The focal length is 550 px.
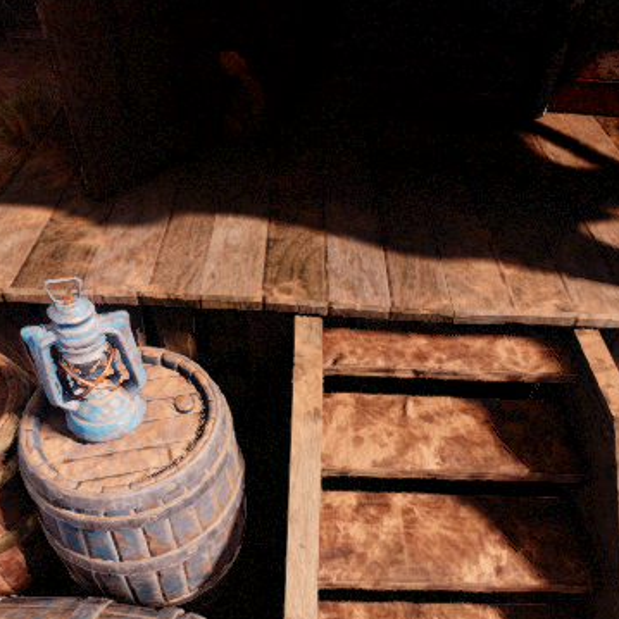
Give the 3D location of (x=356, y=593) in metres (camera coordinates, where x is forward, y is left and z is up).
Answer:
(2.22, -0.20, -1.23)

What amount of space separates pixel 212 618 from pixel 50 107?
4658 mm

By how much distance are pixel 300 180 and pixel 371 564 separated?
1.87m

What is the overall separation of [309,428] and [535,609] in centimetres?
113

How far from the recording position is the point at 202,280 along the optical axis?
224 centimetres

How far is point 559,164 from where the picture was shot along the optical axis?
3.19m

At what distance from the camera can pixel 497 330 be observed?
2.35m

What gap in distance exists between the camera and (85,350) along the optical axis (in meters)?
1.46

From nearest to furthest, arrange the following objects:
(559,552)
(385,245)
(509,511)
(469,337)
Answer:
1. (559,552)
2. (509,511)
3. (469,337)
4. (385,245)

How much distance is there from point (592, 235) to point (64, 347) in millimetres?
2355

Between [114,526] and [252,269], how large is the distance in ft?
3.78

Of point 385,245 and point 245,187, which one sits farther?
point 245,187

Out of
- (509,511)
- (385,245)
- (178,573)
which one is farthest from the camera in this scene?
(385,245)

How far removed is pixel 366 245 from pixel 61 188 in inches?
57.2

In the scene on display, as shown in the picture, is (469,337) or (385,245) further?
(385,245)

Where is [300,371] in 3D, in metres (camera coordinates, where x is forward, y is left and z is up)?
(2.00, 0.03, -0.24)

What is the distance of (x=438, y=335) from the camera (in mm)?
2307

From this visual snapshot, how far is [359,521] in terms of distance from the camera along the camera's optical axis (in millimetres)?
2015

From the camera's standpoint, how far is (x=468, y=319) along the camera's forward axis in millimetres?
2203

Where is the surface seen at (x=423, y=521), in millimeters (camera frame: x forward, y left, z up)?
(2025, -443, -825)

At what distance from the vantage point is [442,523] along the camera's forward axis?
79.7 inches

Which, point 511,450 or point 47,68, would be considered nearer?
point 511,450

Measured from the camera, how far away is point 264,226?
2.55 meters
